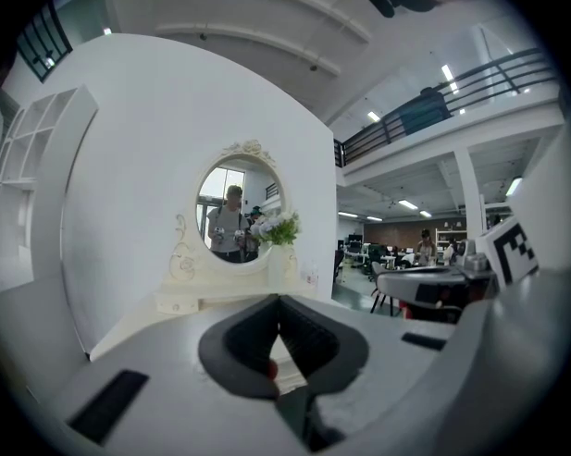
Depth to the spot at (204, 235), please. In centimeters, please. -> around 58.4 cm
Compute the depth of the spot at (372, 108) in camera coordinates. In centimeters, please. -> around 332.7 cm
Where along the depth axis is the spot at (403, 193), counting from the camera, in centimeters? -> around 338.5 cm
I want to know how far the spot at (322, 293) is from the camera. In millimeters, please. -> around 896 mm
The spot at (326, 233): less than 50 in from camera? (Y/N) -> Y
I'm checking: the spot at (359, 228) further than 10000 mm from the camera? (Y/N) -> N
